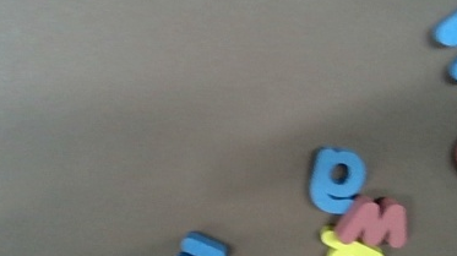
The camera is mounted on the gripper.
What gripper opening do I need for the red letter @ <373, 223>? Answer in centimeters.
Answer: around 3.3 centimeters
